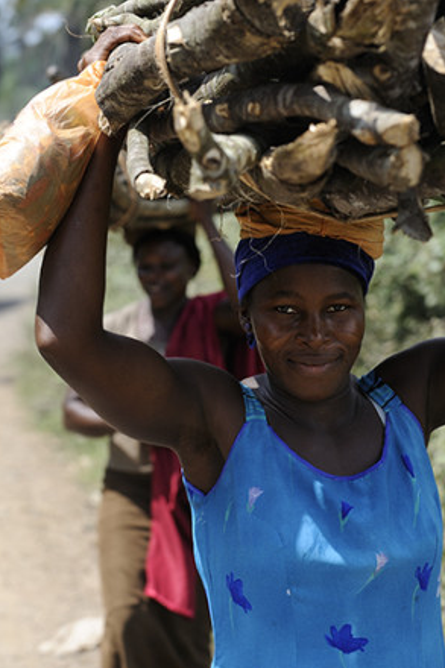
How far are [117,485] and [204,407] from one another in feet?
7.44

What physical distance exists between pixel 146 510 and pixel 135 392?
2.29 m

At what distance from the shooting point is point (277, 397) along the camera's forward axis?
2211 millimetres

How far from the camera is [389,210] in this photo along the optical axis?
1.91m

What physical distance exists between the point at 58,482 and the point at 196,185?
24.7 feet

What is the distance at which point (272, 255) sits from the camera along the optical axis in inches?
82.5

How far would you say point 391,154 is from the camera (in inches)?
61.8

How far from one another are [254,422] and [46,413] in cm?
898

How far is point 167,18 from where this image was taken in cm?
177

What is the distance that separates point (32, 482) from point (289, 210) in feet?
23.5

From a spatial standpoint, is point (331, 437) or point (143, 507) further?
point (143, 507)

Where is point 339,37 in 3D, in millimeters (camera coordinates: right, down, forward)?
(156, -395, 1587)

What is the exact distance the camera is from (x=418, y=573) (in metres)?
2.09

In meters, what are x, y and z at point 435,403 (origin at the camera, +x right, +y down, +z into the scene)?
(0.41, 0.13, 2.35)

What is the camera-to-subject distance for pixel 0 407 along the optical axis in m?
12.1

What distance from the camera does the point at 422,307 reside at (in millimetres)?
7113

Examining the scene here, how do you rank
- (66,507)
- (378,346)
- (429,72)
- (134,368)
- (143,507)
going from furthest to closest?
(66,507)
(378,346)
(143,507)
(134,368)
(429,72)

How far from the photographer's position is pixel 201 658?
13.8 feet

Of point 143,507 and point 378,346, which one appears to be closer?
point 143,507

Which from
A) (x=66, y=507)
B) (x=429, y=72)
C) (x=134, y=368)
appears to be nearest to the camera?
(x=429, y=72)

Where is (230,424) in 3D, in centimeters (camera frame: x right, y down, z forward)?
(1, 16, 210)

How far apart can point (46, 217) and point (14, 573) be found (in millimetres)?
5198
